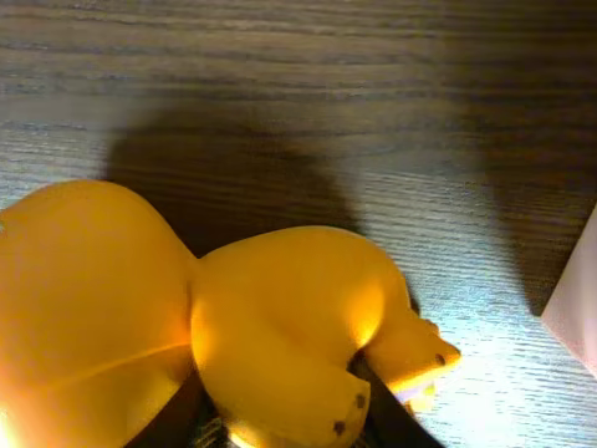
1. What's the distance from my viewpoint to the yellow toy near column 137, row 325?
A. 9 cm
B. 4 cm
A
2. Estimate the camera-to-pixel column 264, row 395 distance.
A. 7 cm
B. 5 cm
A
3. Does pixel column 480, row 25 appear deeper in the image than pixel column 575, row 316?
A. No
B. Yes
A
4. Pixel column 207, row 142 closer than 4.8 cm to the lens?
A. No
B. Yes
A
